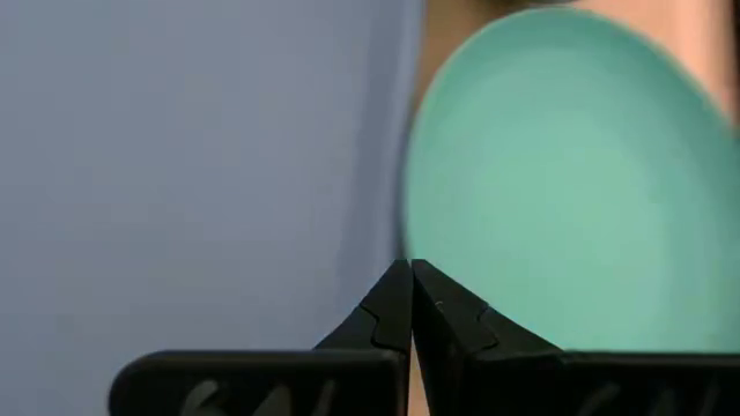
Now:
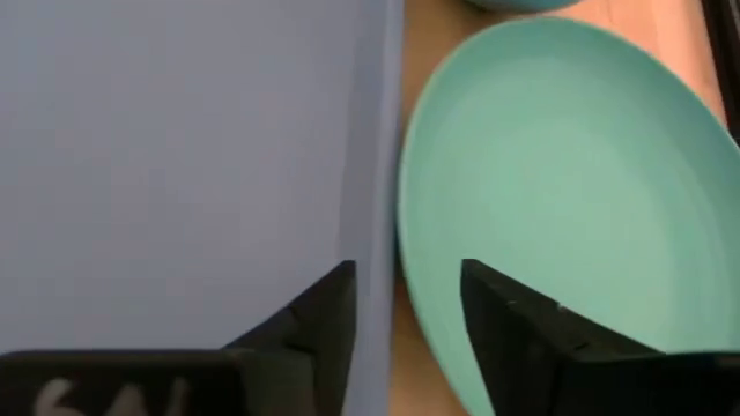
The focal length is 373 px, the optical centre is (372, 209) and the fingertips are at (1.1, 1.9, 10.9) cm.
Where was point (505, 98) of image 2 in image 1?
[513, 96]
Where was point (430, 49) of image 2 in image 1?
[448, 33]
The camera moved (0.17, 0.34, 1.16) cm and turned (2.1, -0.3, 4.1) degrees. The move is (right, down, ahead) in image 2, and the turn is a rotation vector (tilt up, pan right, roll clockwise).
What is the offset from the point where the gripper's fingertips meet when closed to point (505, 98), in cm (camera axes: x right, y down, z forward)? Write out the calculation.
Match in image 1: (513, 96)
Lens distortion: small
With the camera's turn undone = (513, 96) rotated by (-2.1, 0.3, -4.1) degrees = (506, 101)
Shift in y = 101 - 98 = 3 px, too small to triangulate
Estimated depth ~ 22.0 cm
Right of the camera = (x - centre x) * depth / focal length = (505 - 372) * 22.0 / 373 = 7.8 cm
Down from the camera = (y - centre y) * depth / focal length = (98 - 209) * 22.0 / 373 = -6.5 cm
Offset = (right, down, depth) - fingertips = (7.8, -6.5, 22.0) - (1.1, 1.9, 10.9) = (6.7, -8.4, 11.1) cm
Between the fingers? no
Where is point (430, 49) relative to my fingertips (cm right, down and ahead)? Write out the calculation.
Match in image 1: (448, 33)
Lens distortion: too large to triangulate
Estimated depth ~ 22.0 cm
Right of the camera = (x - centre x) * depth / focal length = (430 - 372) * 22.0 / 373 = 3.4 cm
Down from the camera = (y - centre y) * depth / focal length = (49 - 209) * 22.0 / 373 = -9.4 cm
Offset = (right, down, depth) - fingertips = (3.4, -9.4, 22.0) - (1.1, 1.9, 10.9) = (2.3, -11.3, 11.1) cm
Between the fingers? no
